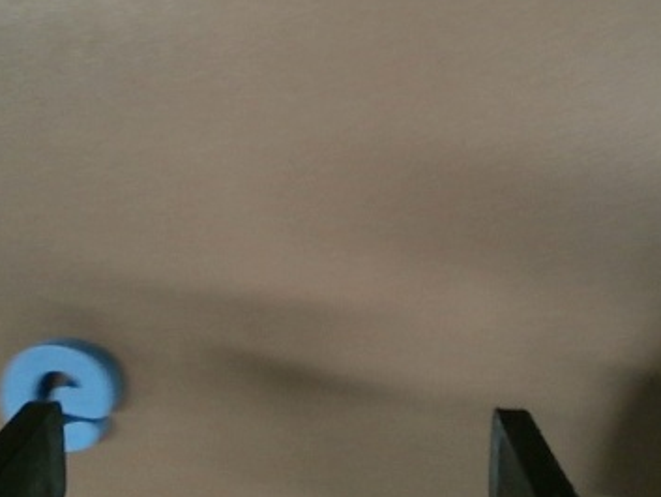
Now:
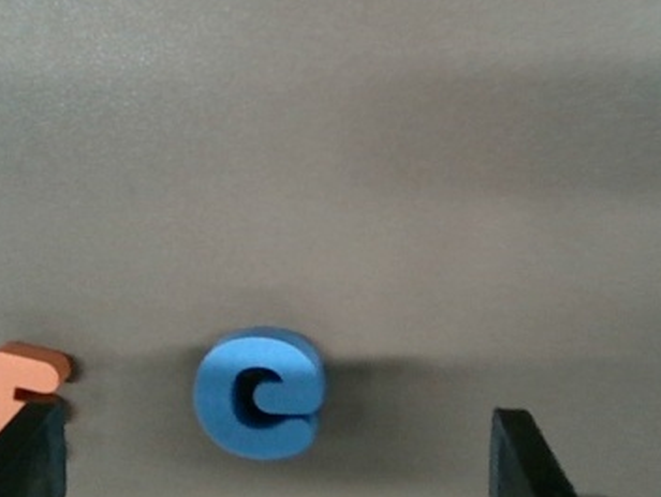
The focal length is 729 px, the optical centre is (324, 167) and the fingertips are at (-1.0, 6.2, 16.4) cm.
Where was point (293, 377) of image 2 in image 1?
[88, 387]
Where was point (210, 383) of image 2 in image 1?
[17, 377]
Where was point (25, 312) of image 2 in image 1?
out of view
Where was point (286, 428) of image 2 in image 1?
[74, 427]
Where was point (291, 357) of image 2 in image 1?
[90, 369]
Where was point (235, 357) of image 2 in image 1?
[42, 360]
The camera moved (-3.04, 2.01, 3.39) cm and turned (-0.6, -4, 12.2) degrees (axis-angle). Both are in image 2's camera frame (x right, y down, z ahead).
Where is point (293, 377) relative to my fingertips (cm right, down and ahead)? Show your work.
Match in image 1: (88, 387)
Lens distortion: small
Corrected for the turn = (88, 387) rotated by (0.6, 4, -12.2) degrees = (193, 414)
Disparity in x = 193 − 293 = -100 px
Pixels from centre = 193 − 324 = -131 px
Depth = (focal length × move right − pixels from centre × move ahead) ÷ disparity = (729 × (-3.04) − (-131) × 3.39) ÷ (-100) = (-2216.16 − (-444.09)) ÷ (-100) = -1772.07 ÷ (-100) = 17.7 cm
Right of the camera = (x − centre x) × depth ÷ focal length = (293 − 324) × 17.7 ÷ 729 = -0.8 cm
Down from the camera = (y − centre y) × depth ÷ focal length = (377 − 167) × 17.7 ÷ 729 = 5.1 cm
From the fingertips = (right, down, depth) − fingertips = (-0.8, 5.1, 17.7) − (-1.0, 6.2, 16.4) = (0.2, -1.1, 1.3) cm
Is that point where the fingertips would close? maybe
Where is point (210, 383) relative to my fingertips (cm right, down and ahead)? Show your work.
Match in image 1: (17, 377)
Lens distortion: small
Corrected for the turn = (17, 377) rotated by (0.6, 4, -12.2) degrees = (124, 417)
Disparity in x = 124 − 210 = -86 px
Pixels from centre = 124 − 324 = -200 px
Depth = (focal length × move right − pixels from centre × move ahead) ÷ disparity = (729 × (-3.04) − (-200) × 3.39) ÷ (-86) = (-2216.16 − (-678)) ÷ (-86) = -1538.16 ÷ (-86) = 17.9 cm
Right of the camera = (x − centre x) × depth ÷ focal length = (210 − 324) × 17.9 ÷ 729 = -2.8 cm
Down from the camera = (y − centre y) × depth ÷ focal length = (383 − 167) × 17.9 ÷ 729 = 5.3 cm
From the fingertips = (right, down, depth) − fingertips = (-2.8, 5.3, 17.9) − (-1.0, 6.2, 16.4) = (-1.8, -0.9, 1.5) cm
Is that point where the fingertips would close? no
